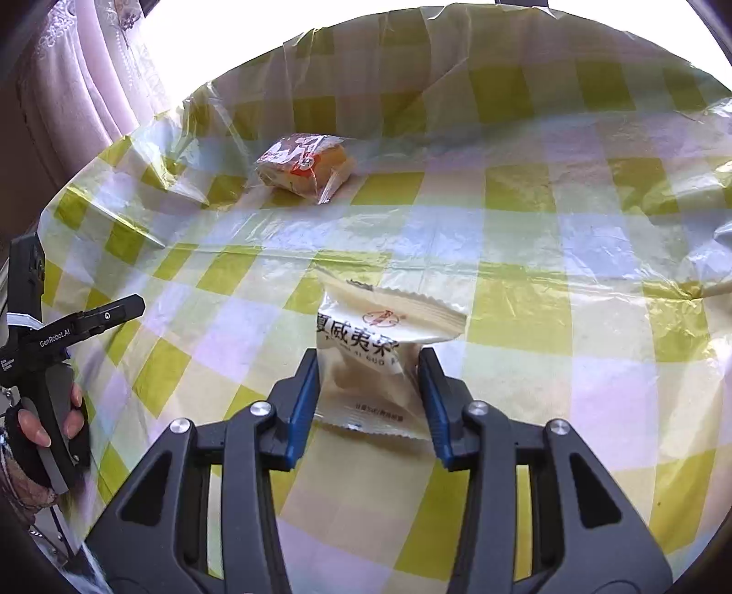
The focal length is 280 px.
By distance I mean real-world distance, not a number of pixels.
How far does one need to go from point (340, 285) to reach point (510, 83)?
24.3 cm

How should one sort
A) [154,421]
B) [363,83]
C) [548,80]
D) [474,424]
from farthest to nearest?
1. [363,83]
2. [548,80]
3. [154,421]
4. [474,424]

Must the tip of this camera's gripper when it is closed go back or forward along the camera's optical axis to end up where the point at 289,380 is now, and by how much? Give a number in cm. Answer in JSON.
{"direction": "back", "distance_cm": 3.6}

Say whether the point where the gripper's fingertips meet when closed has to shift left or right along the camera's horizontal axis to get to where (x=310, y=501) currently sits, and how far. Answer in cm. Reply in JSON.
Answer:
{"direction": "left", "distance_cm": 2.7}

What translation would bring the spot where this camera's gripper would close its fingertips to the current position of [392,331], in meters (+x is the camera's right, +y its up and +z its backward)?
(0.007, 0.020, 0.026)

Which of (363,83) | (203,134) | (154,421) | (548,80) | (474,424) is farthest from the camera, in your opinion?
(203,134)

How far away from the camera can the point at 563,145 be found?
17.4 centimetres

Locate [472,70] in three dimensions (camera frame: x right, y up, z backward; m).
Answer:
(0.096, 0.203, -0.193)

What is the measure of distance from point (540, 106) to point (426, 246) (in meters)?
0.184

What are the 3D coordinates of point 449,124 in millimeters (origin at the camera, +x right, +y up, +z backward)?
(77, 157, -231)

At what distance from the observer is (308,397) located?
90mm

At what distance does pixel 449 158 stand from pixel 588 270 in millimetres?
161

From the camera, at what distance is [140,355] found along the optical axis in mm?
180

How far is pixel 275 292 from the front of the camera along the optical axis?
0.183 meters

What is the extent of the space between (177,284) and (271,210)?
4.80 inches

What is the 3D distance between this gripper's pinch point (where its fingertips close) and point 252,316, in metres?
0.092

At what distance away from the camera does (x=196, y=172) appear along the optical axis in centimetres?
32.0

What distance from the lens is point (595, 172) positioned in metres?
0.154

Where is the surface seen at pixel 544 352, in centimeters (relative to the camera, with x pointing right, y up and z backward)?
(8.1, -3.1, -11.1)

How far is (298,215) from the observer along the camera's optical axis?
0.797ft

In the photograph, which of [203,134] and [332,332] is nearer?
[332,332]

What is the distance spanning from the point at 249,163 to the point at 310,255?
21.8 centimetres

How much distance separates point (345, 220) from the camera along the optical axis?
0.711ft

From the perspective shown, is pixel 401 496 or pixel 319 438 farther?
pixel 319 438

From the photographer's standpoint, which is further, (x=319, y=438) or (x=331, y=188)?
(x=331, y=188)

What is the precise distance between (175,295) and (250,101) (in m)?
0.266

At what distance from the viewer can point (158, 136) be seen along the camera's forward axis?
0.973ft
